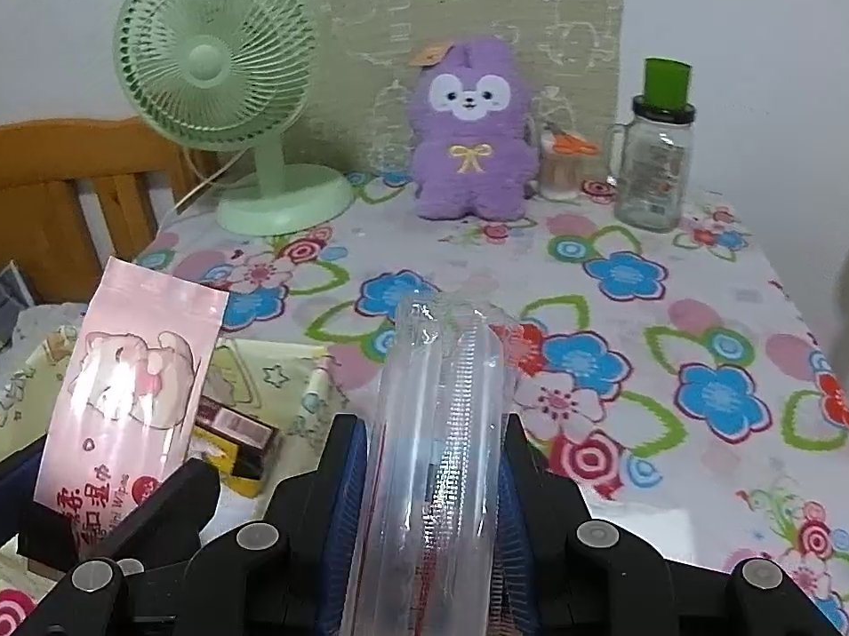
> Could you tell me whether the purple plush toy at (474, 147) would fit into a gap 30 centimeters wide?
yes
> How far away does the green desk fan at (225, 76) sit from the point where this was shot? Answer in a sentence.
The distance between the lens and the green desk fan at (225, 76) is 45.7 centimeters.
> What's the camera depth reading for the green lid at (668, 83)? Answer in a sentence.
The depth at the green lid at (668, 83) is 49.4 centimeters.
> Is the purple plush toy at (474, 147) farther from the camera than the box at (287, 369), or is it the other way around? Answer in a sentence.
Looking at the purple plush toy at (474, 147) and the box at (287, 369), the one further back is the purple plush toy.
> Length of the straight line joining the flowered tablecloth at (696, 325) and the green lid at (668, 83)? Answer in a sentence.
As the crow flies, the flowered tablecloth at (696, 325) to the green lid at (668, 83) is 25.1 centimeters.
